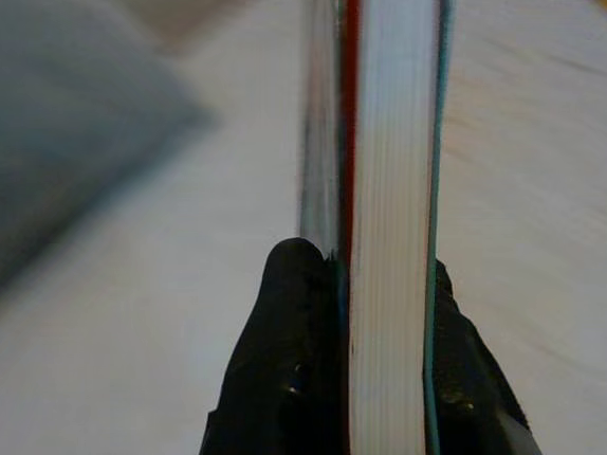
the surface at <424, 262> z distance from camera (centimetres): 6.0
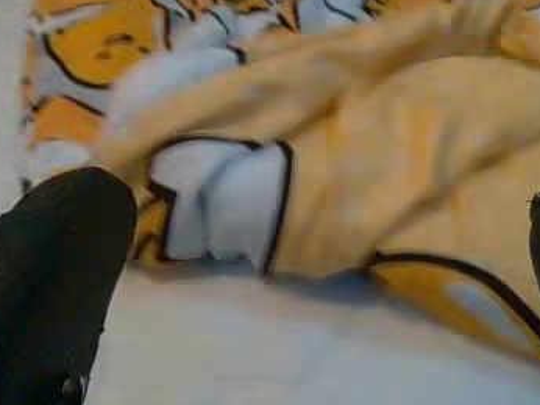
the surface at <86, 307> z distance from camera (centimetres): 8.4
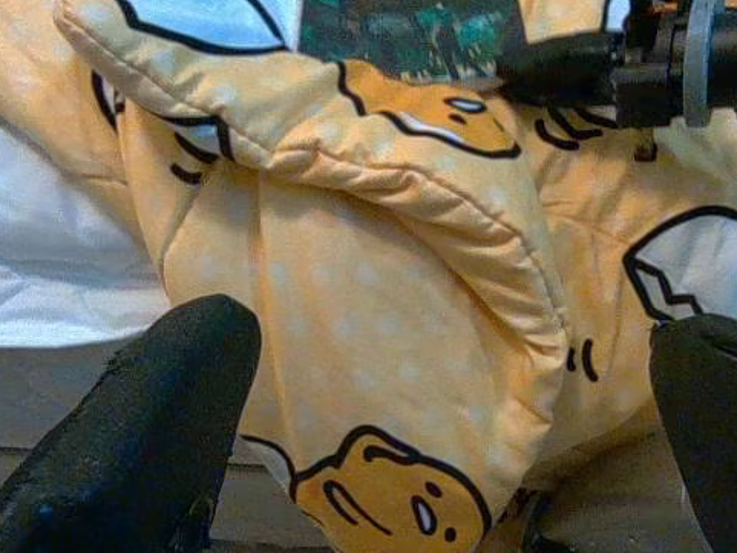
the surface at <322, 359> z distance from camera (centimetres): 33.2
